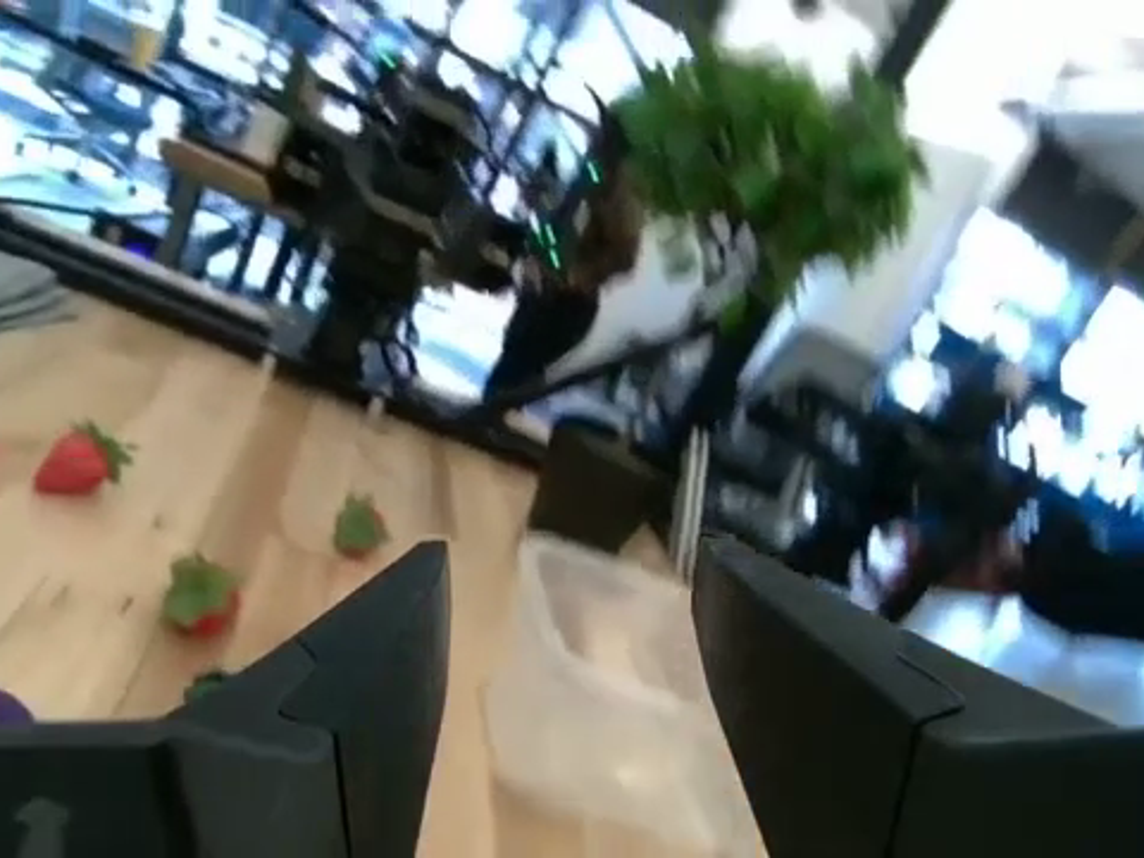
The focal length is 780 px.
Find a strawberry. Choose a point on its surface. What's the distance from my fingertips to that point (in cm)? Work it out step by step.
Where the fingertips would meet: pixel (568, 572), depth ≈ 11.0 cm
Strawberry: pixel (89, 456), depth ≈ 40.8 cm
Ahead = object depth - fingertip depth = 40.8 - 11.0 = 29.8 cm
Right of the fingertips ≈ -22.6 cm
Down from the fingertips ≈ -0.9 cm
Distance = √(ahead² + right² + down²) = √(29.8² + (-22.6)² + (-0.9)²) = 37.4 cm
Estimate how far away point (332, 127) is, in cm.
54.7
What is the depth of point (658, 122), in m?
0.550
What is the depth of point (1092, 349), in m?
3.851
